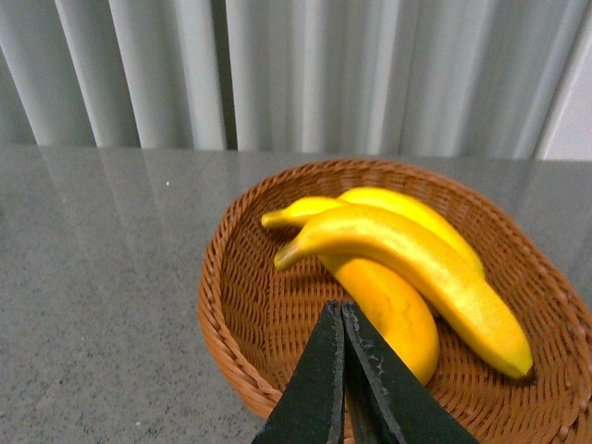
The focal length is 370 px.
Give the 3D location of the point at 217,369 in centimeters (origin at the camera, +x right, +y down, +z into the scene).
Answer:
(-5.8, 10.5, 26.9)

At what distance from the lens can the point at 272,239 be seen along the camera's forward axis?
1.231 feet

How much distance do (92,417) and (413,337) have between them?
0.703ft

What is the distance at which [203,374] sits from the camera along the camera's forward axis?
0.265m

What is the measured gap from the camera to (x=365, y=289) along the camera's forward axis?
0.290 metres

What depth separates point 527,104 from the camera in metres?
0.594

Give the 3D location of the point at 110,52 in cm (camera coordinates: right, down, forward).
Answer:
(-30.2, -28.3, 59.2)

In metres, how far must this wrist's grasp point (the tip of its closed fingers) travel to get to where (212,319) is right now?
0.138

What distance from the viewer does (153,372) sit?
0.873 ft

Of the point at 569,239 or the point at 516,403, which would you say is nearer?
the point at 516,403

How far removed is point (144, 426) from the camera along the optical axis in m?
0.233

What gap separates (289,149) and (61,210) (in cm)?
37.5

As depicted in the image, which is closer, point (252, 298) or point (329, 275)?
point (252, 298)

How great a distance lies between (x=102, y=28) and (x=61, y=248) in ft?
1.251

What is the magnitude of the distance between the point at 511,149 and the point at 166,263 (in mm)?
597

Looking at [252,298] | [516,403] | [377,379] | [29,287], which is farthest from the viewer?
[29,287]

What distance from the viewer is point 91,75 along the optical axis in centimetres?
59.1

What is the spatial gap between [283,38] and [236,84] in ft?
0.337

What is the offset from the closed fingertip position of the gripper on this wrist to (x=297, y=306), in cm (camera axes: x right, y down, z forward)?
(-0.7, 4.5, 20.9)

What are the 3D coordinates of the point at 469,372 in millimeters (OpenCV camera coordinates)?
(122, 103, 257)

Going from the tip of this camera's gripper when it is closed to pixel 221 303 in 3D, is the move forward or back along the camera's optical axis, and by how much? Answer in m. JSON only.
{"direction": "forward", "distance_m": 0.138}

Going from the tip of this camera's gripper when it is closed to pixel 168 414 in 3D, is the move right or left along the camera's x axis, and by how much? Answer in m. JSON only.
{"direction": "left", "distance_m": 0.092}

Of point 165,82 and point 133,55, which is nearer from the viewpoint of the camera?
point 133,55

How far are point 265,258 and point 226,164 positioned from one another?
11.11 inches

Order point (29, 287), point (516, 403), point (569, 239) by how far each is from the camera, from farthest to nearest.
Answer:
point (569, 239), point (29, 287), point (516, 403)

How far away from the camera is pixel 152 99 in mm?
617

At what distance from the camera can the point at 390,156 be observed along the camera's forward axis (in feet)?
2.094
